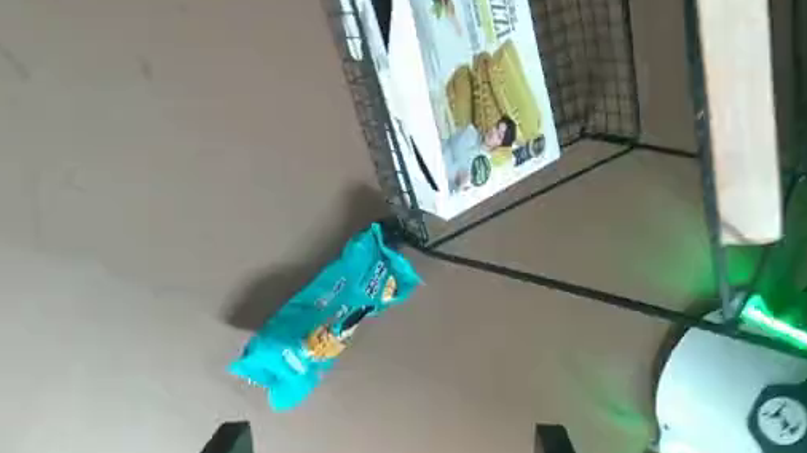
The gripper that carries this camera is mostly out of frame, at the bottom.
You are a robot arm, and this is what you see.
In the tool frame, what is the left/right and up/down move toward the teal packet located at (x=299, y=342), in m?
The sideways and vertical offset from the gripper's axis to the teal packet located at (x=299, y=342) is 0.068 m to the left and 0.036 m down.

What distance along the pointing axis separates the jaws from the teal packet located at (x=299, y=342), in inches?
The approach depth from the fingertips to the teal packet located at (x=299, y=342) is about 7.7 in.

